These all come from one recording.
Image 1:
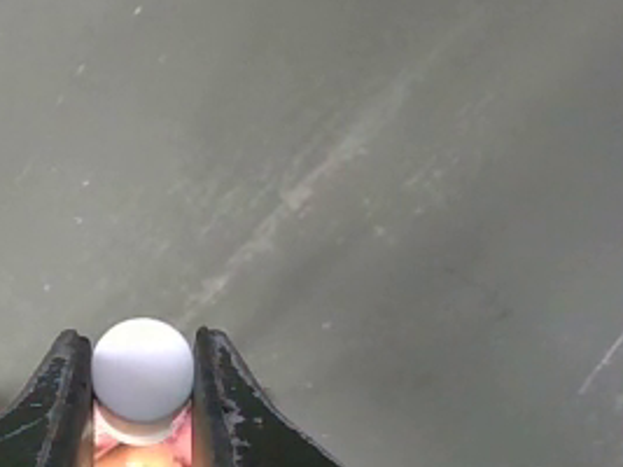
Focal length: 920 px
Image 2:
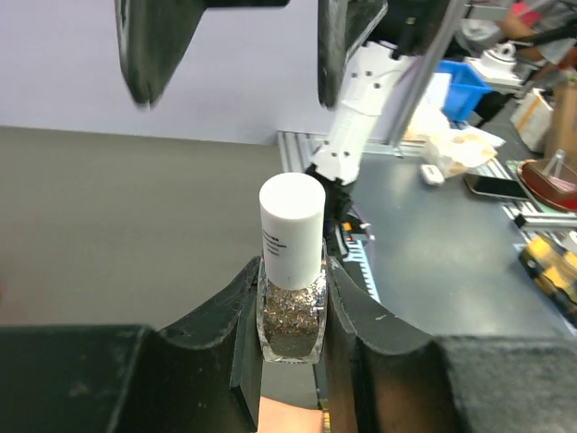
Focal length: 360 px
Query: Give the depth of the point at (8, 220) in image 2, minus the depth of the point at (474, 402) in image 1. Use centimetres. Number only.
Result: 38.7
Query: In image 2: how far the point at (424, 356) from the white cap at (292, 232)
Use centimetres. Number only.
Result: 4.5
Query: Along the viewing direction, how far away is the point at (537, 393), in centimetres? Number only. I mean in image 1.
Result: 19.0
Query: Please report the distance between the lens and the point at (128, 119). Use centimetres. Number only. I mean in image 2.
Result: 78.6
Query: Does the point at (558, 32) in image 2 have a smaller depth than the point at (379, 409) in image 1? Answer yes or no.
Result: No.
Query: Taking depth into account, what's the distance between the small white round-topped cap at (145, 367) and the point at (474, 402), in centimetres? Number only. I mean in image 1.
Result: 8.5
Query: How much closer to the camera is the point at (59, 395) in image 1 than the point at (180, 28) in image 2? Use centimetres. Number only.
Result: 2.4
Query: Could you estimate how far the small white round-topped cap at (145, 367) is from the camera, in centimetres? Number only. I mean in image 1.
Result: 13.1
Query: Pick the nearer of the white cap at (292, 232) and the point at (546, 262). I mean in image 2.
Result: white cap at (292, 232)
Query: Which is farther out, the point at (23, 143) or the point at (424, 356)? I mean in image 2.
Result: point at (23, 143)
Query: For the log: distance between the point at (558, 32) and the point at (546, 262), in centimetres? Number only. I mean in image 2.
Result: 97.7
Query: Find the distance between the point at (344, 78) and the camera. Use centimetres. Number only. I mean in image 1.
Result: 19.3
